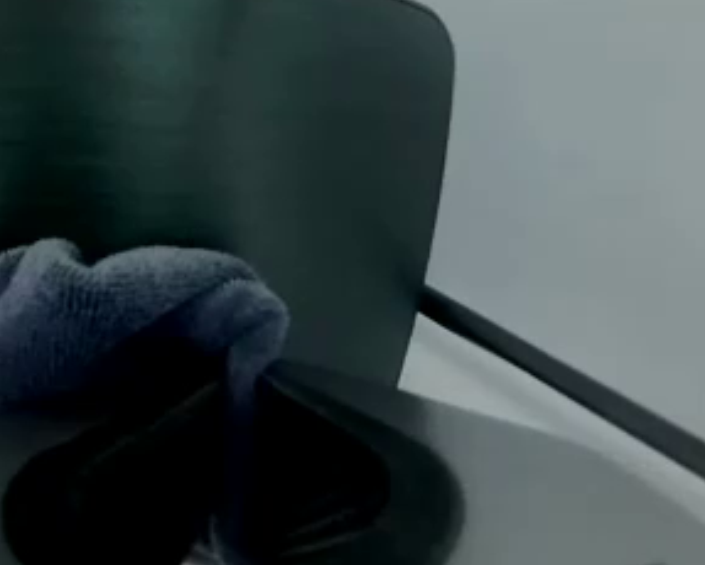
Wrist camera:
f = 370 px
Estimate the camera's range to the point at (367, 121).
approximately 0.115 m
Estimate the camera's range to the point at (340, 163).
approximately 0.114 m
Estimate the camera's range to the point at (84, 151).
approximately 0.067 m
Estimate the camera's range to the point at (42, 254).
approximately 0.075 m
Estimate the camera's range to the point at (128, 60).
approximately 0.065 m
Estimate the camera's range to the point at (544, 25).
approximately 0.130 m
